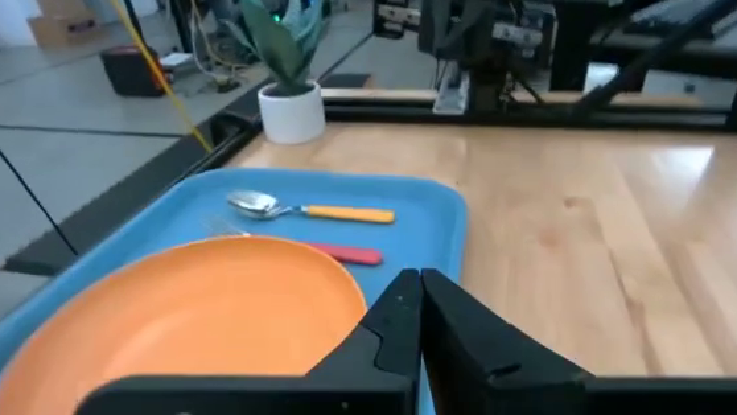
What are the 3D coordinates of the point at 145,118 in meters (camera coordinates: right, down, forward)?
(-1.756, -0.702, 3.416)

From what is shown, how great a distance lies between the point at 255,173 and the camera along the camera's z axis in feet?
1.759

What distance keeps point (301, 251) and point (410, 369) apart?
1.098 feet

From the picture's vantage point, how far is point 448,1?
42.1 cm

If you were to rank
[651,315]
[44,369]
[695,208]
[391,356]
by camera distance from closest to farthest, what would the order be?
[391,356]
[44,369]
[651,315]
[695,208]

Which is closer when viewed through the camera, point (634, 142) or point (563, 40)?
point (634, 142)

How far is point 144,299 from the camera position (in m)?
0.365

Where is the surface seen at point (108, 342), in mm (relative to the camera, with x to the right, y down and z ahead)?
(-201, 105, 330)

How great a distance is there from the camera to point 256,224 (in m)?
0.489

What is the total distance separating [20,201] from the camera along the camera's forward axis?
7.869 feet

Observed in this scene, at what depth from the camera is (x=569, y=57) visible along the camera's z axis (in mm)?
917

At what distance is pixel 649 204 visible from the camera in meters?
0.468

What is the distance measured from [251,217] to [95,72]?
5.339m

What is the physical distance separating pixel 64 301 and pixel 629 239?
532mm

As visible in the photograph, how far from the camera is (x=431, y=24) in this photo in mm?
430

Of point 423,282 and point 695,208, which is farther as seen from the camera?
point 695,208

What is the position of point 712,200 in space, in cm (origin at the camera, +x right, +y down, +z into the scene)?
(38.5, -0.8, 46.7)

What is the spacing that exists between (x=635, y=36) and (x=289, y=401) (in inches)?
40.21

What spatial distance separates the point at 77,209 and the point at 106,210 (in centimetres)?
19.9

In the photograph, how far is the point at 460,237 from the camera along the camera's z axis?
409mm

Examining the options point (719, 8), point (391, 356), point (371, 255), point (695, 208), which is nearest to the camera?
point (391, 356)

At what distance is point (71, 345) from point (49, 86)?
5244 mm

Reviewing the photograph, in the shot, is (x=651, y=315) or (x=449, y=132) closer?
(x=651, y=315)
